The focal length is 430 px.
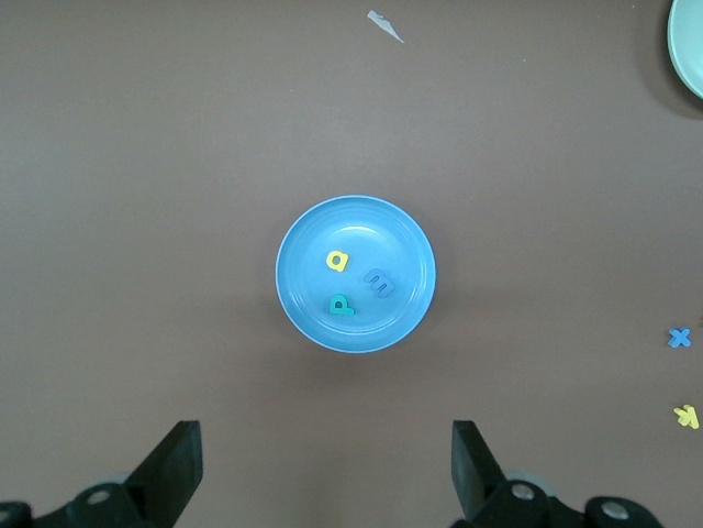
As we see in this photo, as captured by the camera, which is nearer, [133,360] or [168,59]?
[168,59]

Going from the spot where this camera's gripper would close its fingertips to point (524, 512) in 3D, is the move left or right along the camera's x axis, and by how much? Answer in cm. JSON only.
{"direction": "right", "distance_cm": 4.9}

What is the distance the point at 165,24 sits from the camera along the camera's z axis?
0.52 meters

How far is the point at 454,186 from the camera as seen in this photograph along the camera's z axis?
21.14 inches

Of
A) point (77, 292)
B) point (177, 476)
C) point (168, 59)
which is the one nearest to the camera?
point (177, 476)

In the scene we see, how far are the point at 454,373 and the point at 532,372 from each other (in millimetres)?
104

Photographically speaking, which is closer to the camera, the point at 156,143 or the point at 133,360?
the point at 156,143

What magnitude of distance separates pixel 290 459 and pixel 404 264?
1.034 ft

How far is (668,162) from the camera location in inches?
20.75

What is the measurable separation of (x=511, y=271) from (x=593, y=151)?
0.18 metres

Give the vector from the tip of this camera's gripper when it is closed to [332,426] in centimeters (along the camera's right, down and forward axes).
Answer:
(-2.1, 15.4, 42.0)

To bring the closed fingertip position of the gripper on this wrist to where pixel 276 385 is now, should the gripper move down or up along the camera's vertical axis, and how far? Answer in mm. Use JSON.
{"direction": "down", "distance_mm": 96}

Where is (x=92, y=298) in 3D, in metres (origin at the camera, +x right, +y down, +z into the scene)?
(-0.351, 0.040, 0.566)

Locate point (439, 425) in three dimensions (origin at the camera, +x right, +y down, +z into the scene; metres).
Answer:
(0.116, 0.213, 0.580)

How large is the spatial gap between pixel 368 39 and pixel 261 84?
0.14m

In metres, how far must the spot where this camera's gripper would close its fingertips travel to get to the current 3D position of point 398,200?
0.41

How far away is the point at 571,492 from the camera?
590 mm

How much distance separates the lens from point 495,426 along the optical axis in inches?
22.78

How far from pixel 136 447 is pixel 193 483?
54.5 centimetres

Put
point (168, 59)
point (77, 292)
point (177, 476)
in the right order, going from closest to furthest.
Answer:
point (177, 476) → point (168, 59) → point (77, 292)

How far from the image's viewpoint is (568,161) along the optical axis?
0.53 m

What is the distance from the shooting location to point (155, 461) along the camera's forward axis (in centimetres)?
12.1

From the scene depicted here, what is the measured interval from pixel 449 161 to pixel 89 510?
1.666 ft

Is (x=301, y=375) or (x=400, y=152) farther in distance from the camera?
(x=301, y=375)

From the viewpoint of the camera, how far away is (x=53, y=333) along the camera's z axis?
1.883 feet

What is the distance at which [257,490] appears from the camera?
1.967 feet

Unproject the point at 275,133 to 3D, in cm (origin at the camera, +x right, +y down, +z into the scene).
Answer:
(-10.0, -16.9, 53.2)
